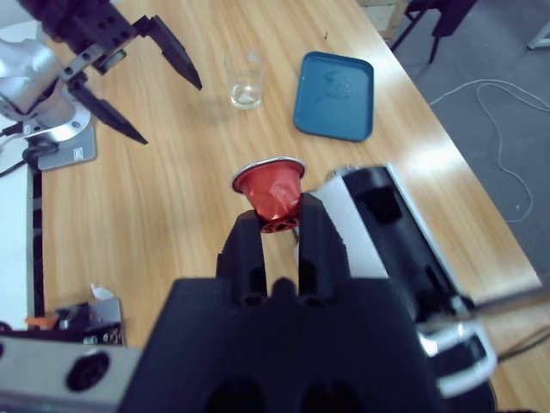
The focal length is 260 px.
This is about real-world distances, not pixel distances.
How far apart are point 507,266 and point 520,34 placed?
9.216 ft

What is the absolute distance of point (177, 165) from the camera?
47.7 cm

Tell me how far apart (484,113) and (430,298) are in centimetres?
203.6

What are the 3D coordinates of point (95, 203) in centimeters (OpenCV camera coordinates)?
(-32.0, -2.6, 43.7)

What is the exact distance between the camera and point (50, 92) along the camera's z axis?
40.1cm

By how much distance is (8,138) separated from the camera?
1.519 feet

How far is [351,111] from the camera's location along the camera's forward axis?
1.839ft

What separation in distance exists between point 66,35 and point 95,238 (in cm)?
29.3

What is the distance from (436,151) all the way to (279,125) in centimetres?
33.8

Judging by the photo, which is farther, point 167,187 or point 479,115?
point 479,115

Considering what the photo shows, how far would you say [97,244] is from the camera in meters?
0.411

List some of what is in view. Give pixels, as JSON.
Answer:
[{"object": "red capsule", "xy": [271, 190]}]

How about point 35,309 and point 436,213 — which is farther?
point 436,213

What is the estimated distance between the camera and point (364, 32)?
0.664 metres

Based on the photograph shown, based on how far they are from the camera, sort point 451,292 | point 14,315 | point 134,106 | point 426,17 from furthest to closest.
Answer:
point 426,17
point 134,106
point 14,315
point 451,292

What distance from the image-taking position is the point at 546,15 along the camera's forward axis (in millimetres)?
2254

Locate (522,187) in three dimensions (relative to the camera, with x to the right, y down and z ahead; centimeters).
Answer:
(140.6, -18.3, 146.1)

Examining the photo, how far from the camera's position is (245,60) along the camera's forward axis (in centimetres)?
59.0
